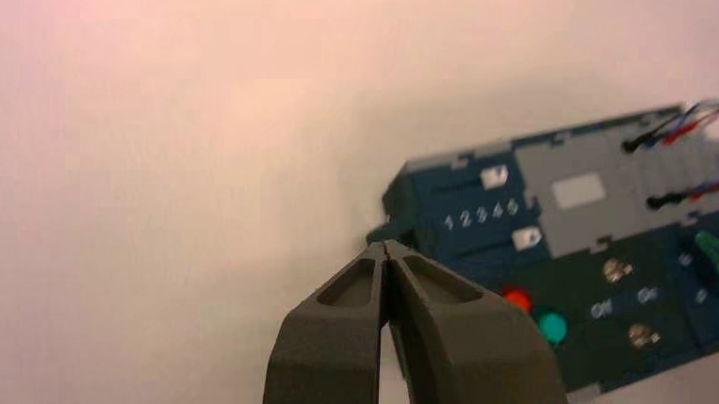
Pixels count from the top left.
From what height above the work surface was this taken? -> 16.1 in
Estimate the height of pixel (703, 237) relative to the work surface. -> 3.9 in
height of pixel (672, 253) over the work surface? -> 3.4 in
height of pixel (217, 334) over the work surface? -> 0.0 in
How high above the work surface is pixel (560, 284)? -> 3.4 in
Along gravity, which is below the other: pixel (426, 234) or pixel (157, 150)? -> Pixel (157, 150)
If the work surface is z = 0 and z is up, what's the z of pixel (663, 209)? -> 3.4 in
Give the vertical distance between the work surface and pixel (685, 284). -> 3.4 in
